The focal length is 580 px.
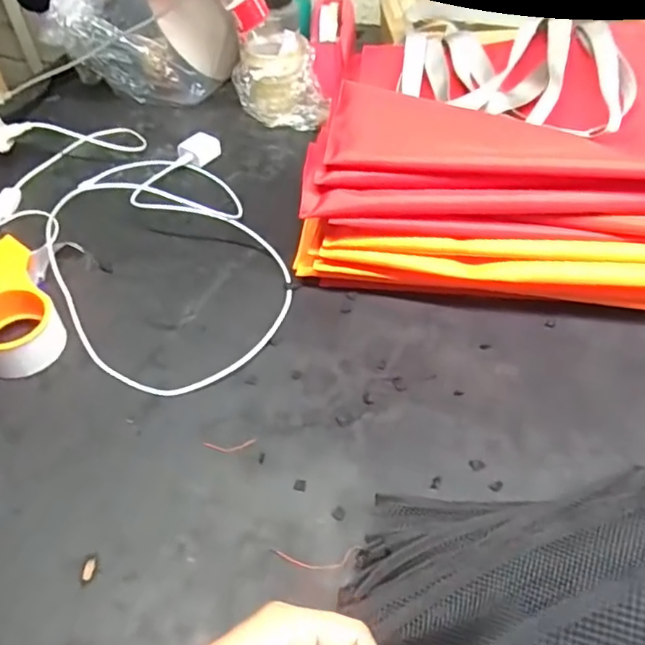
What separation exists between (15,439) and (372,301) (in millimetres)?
372

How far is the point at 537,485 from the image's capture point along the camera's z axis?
47.4 centimetres

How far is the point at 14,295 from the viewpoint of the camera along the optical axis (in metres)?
0.568

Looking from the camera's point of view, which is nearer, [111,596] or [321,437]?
[111,596]

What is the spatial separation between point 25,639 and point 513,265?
1.716 feet

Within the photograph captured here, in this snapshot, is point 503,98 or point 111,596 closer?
point 111,596

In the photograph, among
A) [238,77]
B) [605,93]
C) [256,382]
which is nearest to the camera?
[256,382]

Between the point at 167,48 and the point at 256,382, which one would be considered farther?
the point at 167,48

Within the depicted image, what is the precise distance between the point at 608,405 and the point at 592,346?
0.256 ft

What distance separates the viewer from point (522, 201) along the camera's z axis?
0.554m

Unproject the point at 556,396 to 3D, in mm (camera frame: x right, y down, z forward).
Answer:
(215, 68, 530)

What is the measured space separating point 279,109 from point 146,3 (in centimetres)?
23.3

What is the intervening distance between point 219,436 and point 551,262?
363 mm

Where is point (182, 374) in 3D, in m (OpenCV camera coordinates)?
(-0.138, 0.051, 0.569)

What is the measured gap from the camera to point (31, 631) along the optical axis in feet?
1.339

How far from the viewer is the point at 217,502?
0.469 meters

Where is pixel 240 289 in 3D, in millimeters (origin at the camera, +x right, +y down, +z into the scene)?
(-92, -37, 647)

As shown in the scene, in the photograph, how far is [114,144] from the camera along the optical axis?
84.5 centimetres

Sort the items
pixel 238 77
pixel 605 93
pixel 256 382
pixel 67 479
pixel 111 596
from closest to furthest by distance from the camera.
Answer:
pixel 111 596
pixel 67 479
pixel 256 382
pixel 605 93
pixel 238 77

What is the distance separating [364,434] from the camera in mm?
512

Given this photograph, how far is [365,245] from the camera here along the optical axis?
1.954ft

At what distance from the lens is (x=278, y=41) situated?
86.4 cm

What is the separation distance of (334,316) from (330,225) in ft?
0.318
